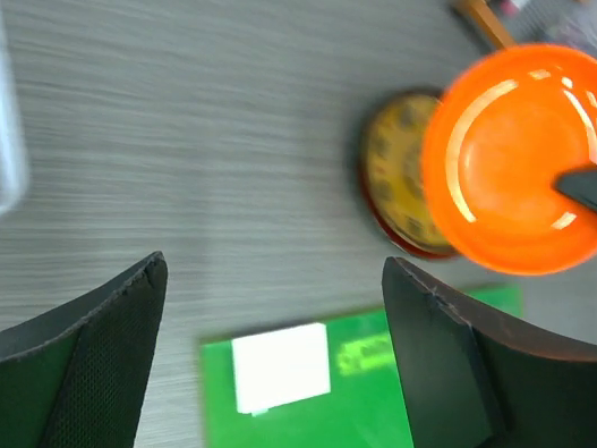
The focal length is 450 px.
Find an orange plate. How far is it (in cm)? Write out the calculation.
Pixel: (538, 111)
Endpoints: (491, 268), (569, 48)
Apparent span = √((569 - 491)² + (268 - 48)²) = 233 px
Real span ≈ 14.4 cm
Distance from the camera = focal length × real span / apparent span = 450 × 14.4 / 233 = 27.8 cm
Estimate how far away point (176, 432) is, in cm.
29.8
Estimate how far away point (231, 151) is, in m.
0.34
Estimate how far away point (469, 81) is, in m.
0.28
